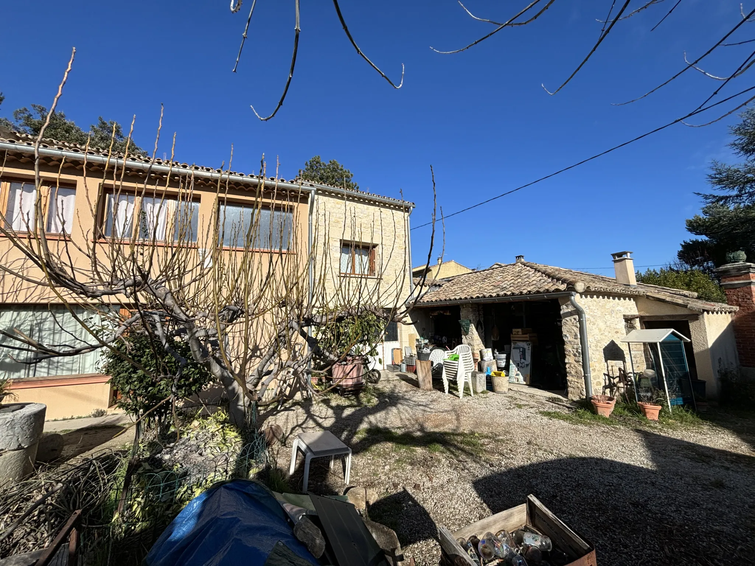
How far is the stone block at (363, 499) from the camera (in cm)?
343.6
